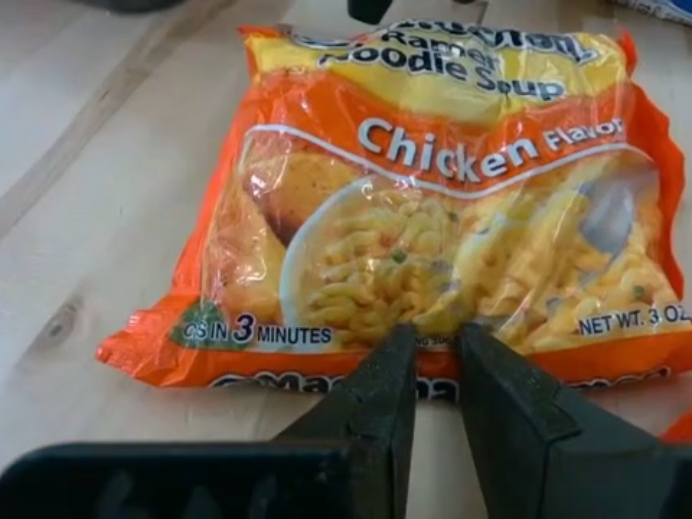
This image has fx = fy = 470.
From the viewpoint of this photo, point (382, 283) is 96 millimetres away.
Seen from the camera, point (678, 316) lies at a depth of 92 millimetres.
Measured from the camera, the closer of point (630, 405) and point (650, 74) is point (630, 405).
The Euclidean distance from point (678, 316) to point (323, 42) measures 104 millimetres.
Point (388, 351) is at a depth of 89 millimetres.
The depth of point (221, 420) is 106 millimetres.
The photo places point (323, 42) at a depth of 118 millimetres.
